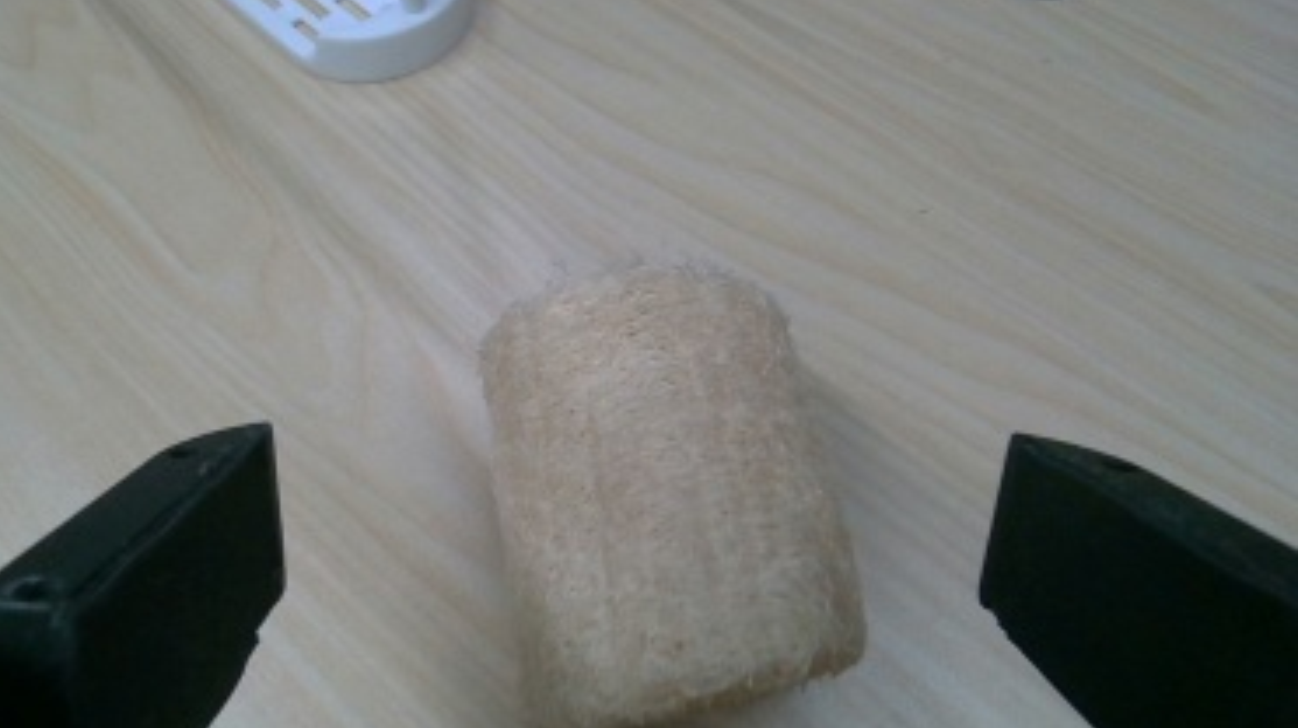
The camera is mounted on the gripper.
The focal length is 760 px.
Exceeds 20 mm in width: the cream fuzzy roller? Yep.
